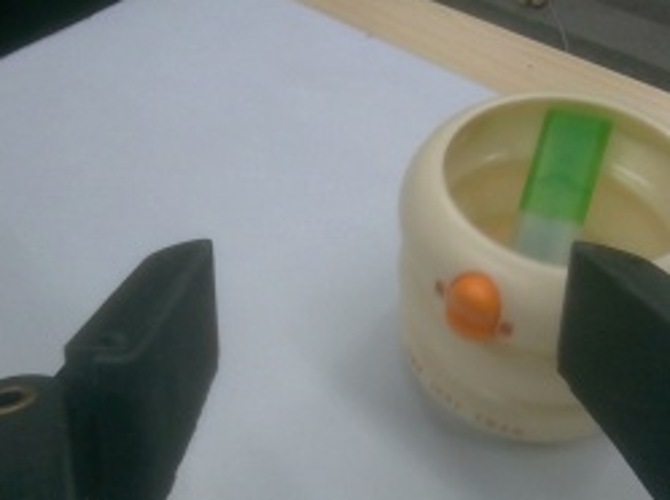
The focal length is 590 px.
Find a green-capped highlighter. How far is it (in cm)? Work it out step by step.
Pixel: (561, 186)
Endpoints: (527, 175), (589, 194)
Size in pixels = √((589 - 527)² + (194 - 175)²) = 65 px
Actual size ≈ 2.2 cm
Depth = focal length · actual size / size in pixels = 590 · 2.2 / 65 = 20.0 cm
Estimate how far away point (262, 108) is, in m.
0.375
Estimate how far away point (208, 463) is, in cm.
22.9
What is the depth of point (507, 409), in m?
0.203
